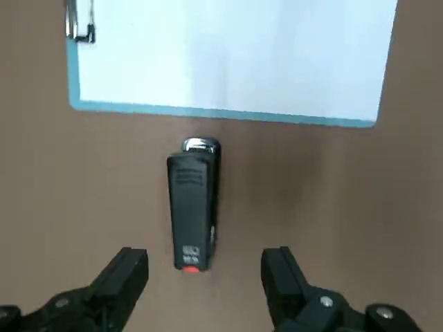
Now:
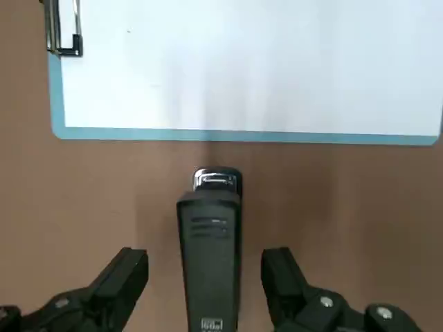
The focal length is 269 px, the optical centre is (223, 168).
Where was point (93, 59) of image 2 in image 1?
[105, 45]
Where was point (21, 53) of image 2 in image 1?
[44, 38]
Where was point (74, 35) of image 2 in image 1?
[89, 25]
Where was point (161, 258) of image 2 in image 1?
[156, 209]
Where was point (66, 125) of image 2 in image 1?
[82, 99]
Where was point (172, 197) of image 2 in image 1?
[166, 160]
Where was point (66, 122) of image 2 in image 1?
[81, 97]
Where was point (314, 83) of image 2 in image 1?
[282, 73]
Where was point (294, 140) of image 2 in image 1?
[264, 118]
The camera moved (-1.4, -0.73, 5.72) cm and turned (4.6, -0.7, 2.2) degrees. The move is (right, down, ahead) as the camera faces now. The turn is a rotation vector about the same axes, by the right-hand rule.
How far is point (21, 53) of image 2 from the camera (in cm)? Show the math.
In image 1: (44, 38)
Lens distortion: small
Without the rotation = (44, 38) rotated by (-4.6, 0.7, -2.2) degrees = (50, 71)
Disparity in x = 50 - 21 = 29 px
Pixels from centre = 50 - 223 = -173 px
Depth = (focal length · move right - pixels from centre · move ahead) / disparity = (269 · (-1.4) - (-173) · 5.72) / 29 = (-376.6 - (-989.56)) / 29 = 612.96 / 29 = 21.1 cm
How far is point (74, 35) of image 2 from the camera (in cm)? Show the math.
In image 1: (89, 25)
Lens distortion: small
Without the rotation = (89, 25) rotated by (-4.6, 0.7, -2.2) degrees = (93, 57)
Disparity in y = 57 - 35 = 22 px
Pixels from centre = 57 - 168 = -111 px
Depth = (focal length · move down - pixels from centre · move ahead) / disparity = (269 · (-0.73) - (-111) · 5.72) / 22 = (-196.37 - (-634.92)) / 22 = 438.55 / 22 = 19.9 cm
